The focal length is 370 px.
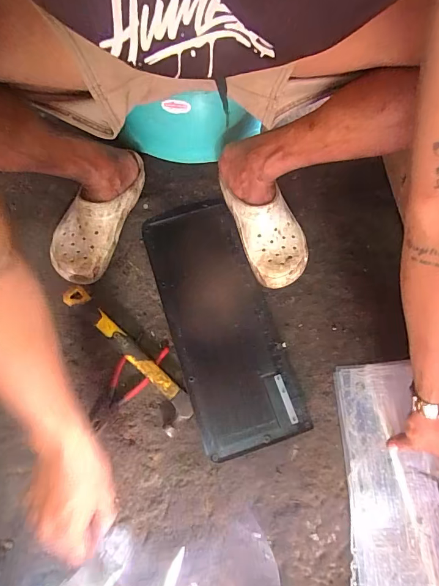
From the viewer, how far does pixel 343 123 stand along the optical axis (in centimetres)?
44.1

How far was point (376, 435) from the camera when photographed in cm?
55.9

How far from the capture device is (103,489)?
1.325 ft

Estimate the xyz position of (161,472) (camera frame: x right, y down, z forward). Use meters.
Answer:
(-0.088, 0.271, 0.557)

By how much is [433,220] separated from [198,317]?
1.264 ft

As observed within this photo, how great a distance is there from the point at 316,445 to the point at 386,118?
455mm

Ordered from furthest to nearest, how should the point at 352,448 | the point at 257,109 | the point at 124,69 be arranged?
the point at 352,448
the point at 257,109
the point at 124,69

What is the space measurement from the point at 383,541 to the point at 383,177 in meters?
0.606

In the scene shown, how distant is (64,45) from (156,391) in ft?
1.572

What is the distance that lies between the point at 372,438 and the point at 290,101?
50.5cm

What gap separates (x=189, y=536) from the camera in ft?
1.721

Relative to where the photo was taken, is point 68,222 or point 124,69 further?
point 68,222

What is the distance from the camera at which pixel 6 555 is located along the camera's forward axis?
1.664ft

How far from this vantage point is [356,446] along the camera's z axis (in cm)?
56.0

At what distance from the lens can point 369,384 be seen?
1.917 feet

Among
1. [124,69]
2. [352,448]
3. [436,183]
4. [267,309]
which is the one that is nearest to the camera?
[436,183]

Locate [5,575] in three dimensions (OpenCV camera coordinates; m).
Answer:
(-0.289, 0.382, 0.499)

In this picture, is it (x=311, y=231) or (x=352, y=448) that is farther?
(x=311, y=231)

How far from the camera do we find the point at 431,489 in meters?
0.512

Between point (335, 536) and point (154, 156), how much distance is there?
698 millimetres

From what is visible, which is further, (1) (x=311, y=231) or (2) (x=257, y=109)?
(1) (x=311, y=231)

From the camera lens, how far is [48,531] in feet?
1.226

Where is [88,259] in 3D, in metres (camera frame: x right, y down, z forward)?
(-0.220, -0.057, 0.622)
